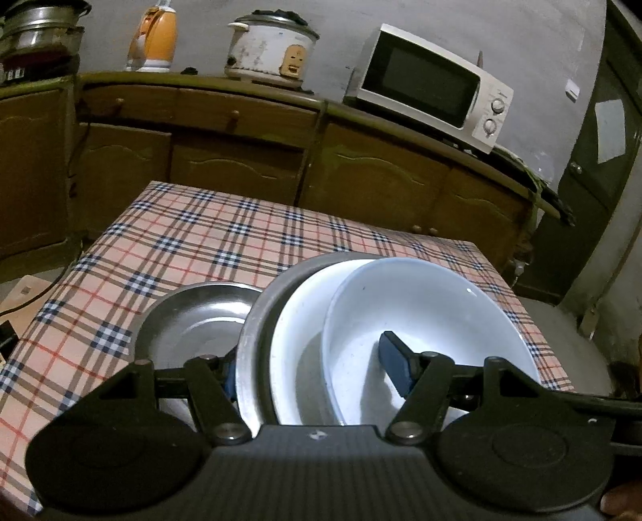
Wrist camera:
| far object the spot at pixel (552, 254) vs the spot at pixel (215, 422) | The spot at pixel (552, 254). |
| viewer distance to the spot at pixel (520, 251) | 42.0 in. |
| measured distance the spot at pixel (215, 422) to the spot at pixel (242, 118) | 29.3 in. |
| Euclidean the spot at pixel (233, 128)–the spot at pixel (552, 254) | 78.3 in. |
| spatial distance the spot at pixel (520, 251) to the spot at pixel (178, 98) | 53.0 in. |
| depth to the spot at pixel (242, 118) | 25.7 in. |
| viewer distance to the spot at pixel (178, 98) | 24.0 in. |
